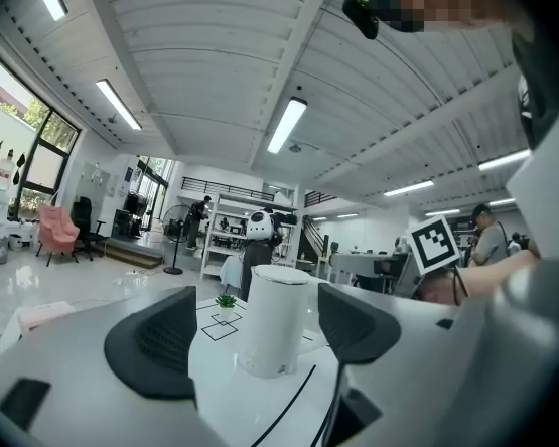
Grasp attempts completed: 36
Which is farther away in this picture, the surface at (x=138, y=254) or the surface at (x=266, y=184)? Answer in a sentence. The surface at (x=266, y=184) sits farther back.
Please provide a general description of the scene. The photo shows a wide-angle view of a spacious indoor workspace with a ribbed white ceiling and long light fixtures. In the foreground, two dark gripper fingers are positioned on either side of a white cylindrical object on a white surface marked with black lines. Shelving, seating, a standing fan and several people are visible in the background.
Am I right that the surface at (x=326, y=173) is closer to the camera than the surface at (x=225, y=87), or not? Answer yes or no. No.
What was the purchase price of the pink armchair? The purchase price of the armchair cannot be determined from the photo.
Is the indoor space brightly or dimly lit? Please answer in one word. Brightly
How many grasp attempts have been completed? A total of 36 grasp attempts have been completed.
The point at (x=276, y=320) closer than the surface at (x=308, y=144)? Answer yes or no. Yes.
